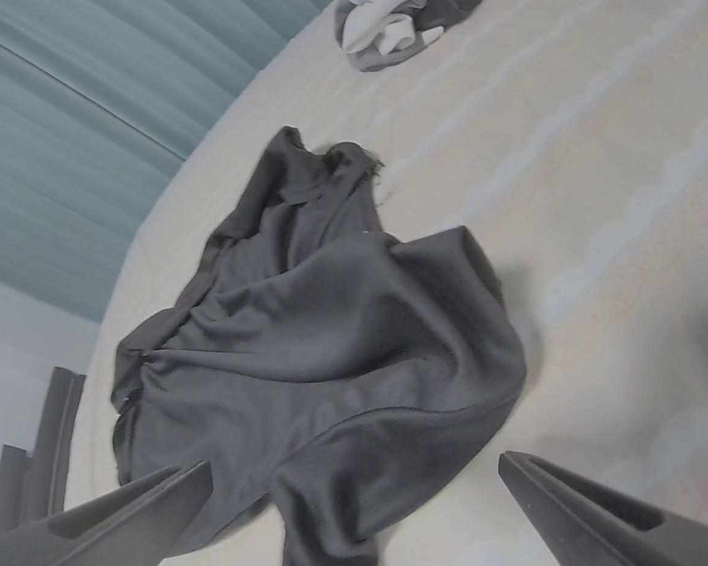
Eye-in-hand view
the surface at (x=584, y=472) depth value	0.09 m
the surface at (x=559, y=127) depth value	0.15 m
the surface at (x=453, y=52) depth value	0.26 m
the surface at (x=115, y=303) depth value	0.93 m
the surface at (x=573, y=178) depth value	0.14 m
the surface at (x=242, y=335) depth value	0.26 m
